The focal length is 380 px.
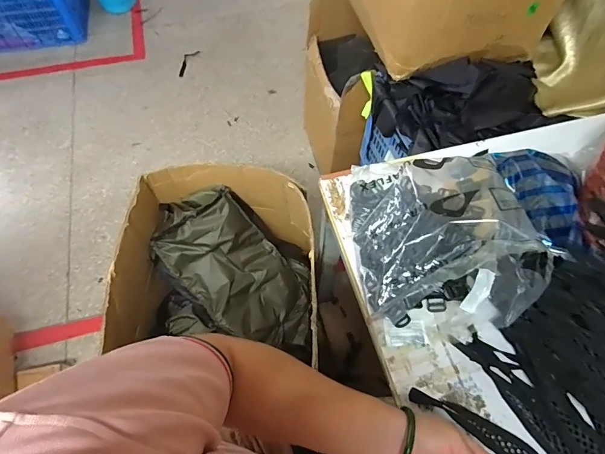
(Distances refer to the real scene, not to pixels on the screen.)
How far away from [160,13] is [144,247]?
1.62 m

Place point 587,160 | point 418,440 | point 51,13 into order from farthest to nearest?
point 51,13 → point 587,160 → point 418,440

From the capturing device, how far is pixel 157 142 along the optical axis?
1.62m

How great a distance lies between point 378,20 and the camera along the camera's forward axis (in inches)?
37.11

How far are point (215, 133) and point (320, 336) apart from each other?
3.300 feet

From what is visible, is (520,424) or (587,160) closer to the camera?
(520,424)

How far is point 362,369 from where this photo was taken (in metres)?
1.01

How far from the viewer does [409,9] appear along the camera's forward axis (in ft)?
2.74

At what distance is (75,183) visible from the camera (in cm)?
150.5

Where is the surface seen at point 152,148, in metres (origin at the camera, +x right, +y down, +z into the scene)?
(-0.638, -0.335, 1.601)

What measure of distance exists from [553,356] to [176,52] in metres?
1.98

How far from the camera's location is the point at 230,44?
76.10 inches

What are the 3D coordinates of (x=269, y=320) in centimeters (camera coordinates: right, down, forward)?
(-9.6, 27.3, 110.3)

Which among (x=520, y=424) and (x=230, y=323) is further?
(x=230, y=323)

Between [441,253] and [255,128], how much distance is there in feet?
4.24

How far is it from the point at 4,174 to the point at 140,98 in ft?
2.09

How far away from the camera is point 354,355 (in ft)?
3.40

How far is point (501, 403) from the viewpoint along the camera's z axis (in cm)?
50.2

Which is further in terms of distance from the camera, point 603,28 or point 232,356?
point 603,28

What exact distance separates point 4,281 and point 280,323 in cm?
101.8

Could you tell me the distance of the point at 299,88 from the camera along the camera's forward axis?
5.698ft

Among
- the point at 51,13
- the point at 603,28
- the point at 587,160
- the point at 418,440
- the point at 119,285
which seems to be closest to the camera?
the point at 418,440

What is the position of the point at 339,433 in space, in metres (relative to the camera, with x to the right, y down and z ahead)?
(0.038, 0.210, 0.382)
